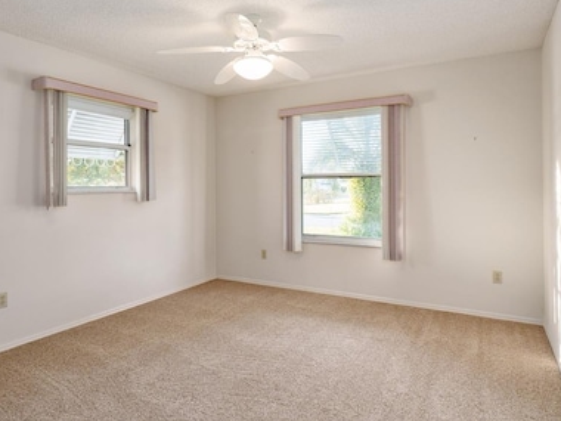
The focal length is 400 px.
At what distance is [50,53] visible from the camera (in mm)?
3296

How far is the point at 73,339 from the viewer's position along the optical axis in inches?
129

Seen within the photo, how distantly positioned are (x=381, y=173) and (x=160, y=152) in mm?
2422

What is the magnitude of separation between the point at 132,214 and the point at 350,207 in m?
2.34

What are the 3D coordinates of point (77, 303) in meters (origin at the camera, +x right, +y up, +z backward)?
(-1.82, -0.82, -3.61)

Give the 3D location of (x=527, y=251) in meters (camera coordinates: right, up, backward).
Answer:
(2.20, -0.36, -3.56)

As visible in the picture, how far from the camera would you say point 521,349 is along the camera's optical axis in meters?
3.00

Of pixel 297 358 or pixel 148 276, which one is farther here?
pixel 148 276

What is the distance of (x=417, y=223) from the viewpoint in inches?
158

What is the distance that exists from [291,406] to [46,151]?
2.72 meters

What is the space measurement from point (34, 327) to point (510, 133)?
14.5 feet

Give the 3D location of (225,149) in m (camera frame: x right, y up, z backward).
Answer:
(-0.72, 0.80, -5.10)

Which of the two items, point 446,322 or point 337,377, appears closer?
point 337,377

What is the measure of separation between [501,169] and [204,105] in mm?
3418

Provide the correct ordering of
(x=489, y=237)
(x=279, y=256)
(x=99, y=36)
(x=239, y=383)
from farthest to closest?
1. (x=279, y=256)
2. (x=489, y=237)
3. (x=99, y=36)
4. (x=239, y=383)

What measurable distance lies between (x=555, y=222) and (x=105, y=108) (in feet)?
12.8

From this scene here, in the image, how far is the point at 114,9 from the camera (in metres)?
2.61

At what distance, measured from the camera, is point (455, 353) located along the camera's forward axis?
2.94m

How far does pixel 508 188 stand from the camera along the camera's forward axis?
3603 millimetres

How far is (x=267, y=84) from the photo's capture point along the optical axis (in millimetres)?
4581

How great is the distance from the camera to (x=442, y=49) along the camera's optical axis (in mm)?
3420

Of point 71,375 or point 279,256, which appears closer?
point 71,375

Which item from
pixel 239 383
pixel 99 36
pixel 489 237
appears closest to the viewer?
pixel 239 383
